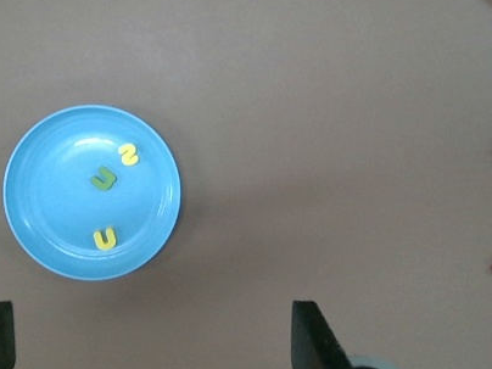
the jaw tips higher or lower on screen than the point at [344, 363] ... higher
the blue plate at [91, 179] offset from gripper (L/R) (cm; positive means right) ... -9.6
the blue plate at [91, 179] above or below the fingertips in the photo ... above
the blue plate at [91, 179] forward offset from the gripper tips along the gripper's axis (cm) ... 37.7
